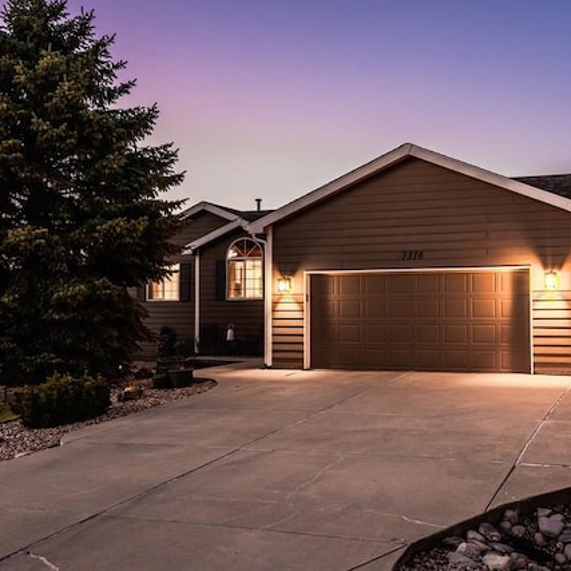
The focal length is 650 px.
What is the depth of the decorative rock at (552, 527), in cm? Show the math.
Edge pixels: (538, 525), (564, 525)
Real size ≈ 17.0 cm
Size in the image = 564 - 538 = 26 px
Distance from the camera = focal length * real size / size in the image = 650 * 17.0 / 26 = 425.0 cm
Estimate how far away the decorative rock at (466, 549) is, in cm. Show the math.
Edge pixels: (458, 545), (481, 553)
Real size ≈ 13.9 cm
Size in the image = sqrt((481 - 458)^2 + (553 - 545)^2) = 24 px
Distance from the camera = focal length * real size / size in the image = 650 * 13.9 / 24 = 376.5 cm
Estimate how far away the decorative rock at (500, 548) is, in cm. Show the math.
Edge pixels: (489, 545), (514, 551)
Real size ≈ 15.1 cm
Size in the image = sqrt((514 - 489)^2 + (551 - 545)^2) = 26 px
Distance from the camera = focal length * real size / size in the image = 650 * 15.1 / 26 = 377.5 cm
